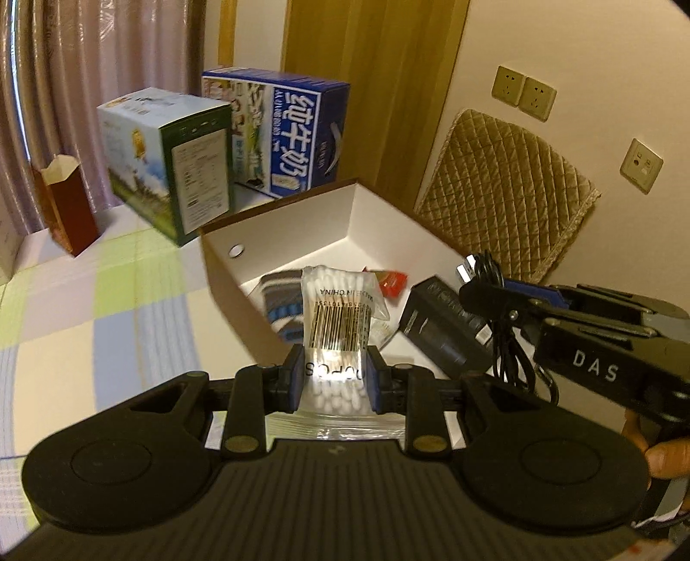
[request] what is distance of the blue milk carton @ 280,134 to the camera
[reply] 49.5 cm
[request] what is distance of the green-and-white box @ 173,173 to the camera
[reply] 38.6 cm
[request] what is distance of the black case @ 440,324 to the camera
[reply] 34.6 cm
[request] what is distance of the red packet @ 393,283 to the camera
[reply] 43.0 cm
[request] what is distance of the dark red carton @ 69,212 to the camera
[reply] 36.9 cm
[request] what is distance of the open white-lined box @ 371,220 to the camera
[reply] 47.1 cm
